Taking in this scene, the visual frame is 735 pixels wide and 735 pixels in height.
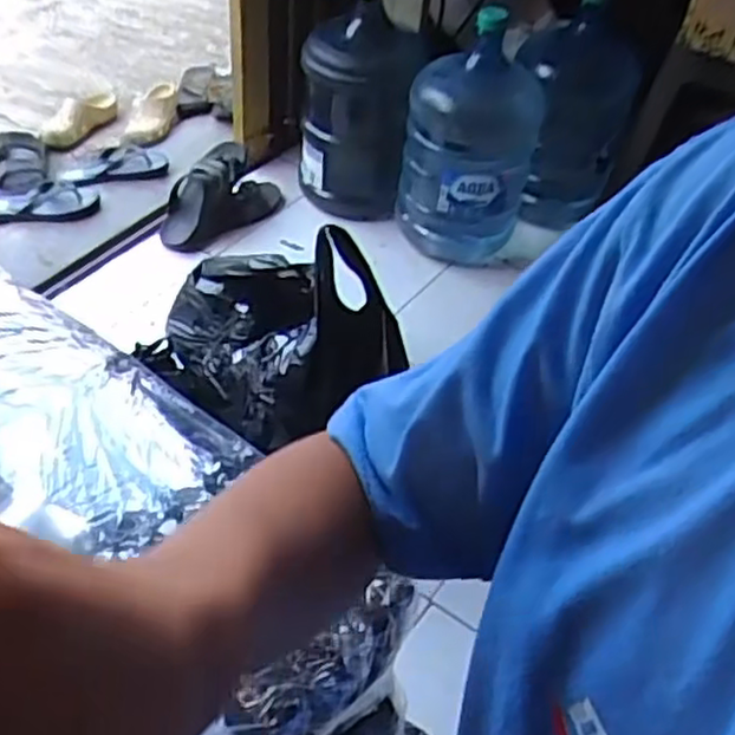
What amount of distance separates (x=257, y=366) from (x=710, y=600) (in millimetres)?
1116

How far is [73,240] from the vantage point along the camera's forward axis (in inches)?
71.09

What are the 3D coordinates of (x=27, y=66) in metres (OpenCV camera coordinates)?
(-1.036, -0.917, 2.534)

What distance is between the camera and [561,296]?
0.284 meters

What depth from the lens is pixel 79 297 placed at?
1687 millimetres

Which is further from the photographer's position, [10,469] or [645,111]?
[645,111]

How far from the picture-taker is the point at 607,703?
0.245 metres

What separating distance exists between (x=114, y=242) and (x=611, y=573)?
174.9 cm

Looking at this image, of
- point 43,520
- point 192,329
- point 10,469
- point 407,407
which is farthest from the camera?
point 192,329

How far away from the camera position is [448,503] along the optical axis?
33.6cm

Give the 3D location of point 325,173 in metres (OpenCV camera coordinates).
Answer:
(-0.093, -0.429, 1.851)

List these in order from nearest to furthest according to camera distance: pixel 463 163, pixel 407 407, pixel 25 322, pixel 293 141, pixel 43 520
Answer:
pixel 407 407, pixel 43 520, pixel 25 322, pixel 463 163, pixel 293 141

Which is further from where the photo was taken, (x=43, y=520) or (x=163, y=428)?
(x=163, y=428)

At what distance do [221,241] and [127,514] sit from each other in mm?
1300

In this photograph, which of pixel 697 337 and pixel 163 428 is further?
pixel 163 428

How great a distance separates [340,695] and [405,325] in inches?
48.58

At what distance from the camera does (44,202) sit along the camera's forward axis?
185.5cm

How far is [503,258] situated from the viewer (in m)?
1.820

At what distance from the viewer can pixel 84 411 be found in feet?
2.191

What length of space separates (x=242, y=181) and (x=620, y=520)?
177.1 cm

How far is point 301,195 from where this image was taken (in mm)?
1915

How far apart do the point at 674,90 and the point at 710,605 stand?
1640 mm

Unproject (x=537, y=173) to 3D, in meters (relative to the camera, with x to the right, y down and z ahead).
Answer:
(0.353, -0.405, 1.765)
